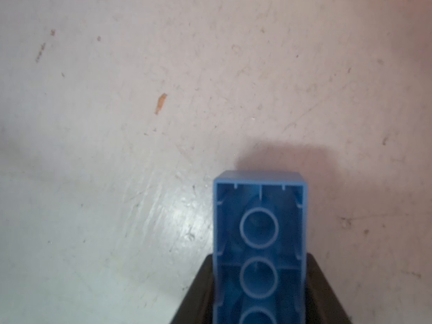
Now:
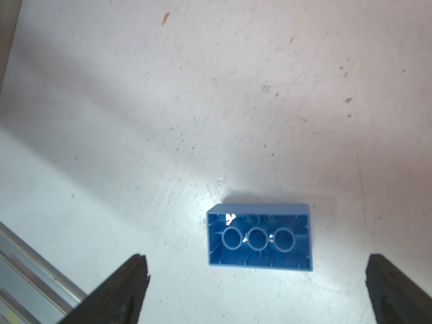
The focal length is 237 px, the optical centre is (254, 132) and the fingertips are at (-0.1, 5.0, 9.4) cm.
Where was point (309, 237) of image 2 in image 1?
out of view
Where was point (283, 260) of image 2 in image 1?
out of view
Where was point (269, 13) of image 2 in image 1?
[343, 94]
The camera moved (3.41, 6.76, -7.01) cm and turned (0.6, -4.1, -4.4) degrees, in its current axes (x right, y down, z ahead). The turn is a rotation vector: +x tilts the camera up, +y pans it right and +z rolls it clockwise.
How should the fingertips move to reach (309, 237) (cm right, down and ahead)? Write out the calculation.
In image 1: out of view, so can't triangulate
Estimated depth ~ 13.6 cm
Right of the camera ~ 3.1 cm
Down from the camera ~ 5.7 cm
Offset = (right, down, depth) - fingertips = (3.1, 5.7, 13.6) - (-0.1, 5.0, 9.4) = (3.2, 0.7, 4.2) cm
Between the fingers? no
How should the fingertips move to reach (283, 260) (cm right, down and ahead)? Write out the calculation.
In image 1: out of view, so can't triangulate
Estimated depth ~ 14.2 cm
Right of the camera ~ 1.7 cm
Down from the camera ~ 7.2 cm
Offset = (right, down, depth) - fingertips = (1.7, 7.2, 14.2) - (-0.1, 5.0, 9.4) = (1.8, 2.2, 4.8) cm
Between the fingers? no
